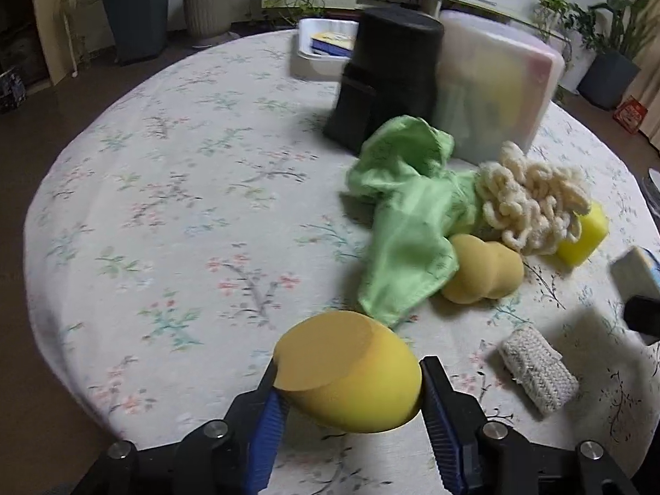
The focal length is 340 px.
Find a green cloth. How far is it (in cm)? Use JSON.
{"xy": [411, 214], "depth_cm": 15.5}
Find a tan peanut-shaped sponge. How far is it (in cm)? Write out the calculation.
Pixel: (485, 268)
Opposite edges: (478, 302), (490, 241)
Size in pixels = √((490 - 478)² + (302 - 241)²) = 62 px
Real size ≈ 3.4 cm
Depth = focal length × real size / size in pixels = 340 × 3.4 / 62 = 18.6 cm
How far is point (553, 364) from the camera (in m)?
0.160
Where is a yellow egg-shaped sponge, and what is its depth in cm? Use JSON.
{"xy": [345, 396], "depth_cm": 8.9}
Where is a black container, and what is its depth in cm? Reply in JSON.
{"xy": [389, 72], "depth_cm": 21.3}
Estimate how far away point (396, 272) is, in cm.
15.6
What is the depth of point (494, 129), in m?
0.249
